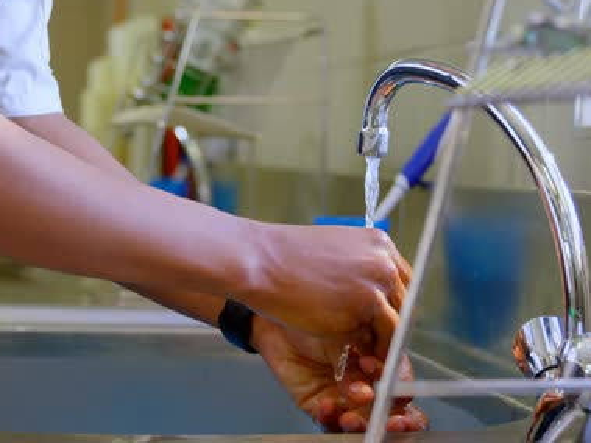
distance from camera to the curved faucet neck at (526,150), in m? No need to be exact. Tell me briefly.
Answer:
Maybe 1.5 meters.
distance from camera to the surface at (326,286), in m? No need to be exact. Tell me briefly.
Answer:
Maybe 1.4 meters.
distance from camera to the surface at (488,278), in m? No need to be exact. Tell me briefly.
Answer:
Maybe 2.1 meters.
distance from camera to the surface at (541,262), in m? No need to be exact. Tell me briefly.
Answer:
Maybe 1.9 meters.
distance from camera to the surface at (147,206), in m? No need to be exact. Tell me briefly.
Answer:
Maybe 1.3 meters.
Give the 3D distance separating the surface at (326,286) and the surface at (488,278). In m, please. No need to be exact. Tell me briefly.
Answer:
They're about 0.7 meters apart.
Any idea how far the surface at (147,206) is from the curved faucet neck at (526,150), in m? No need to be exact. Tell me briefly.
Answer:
That's roughly 0.3 meters.
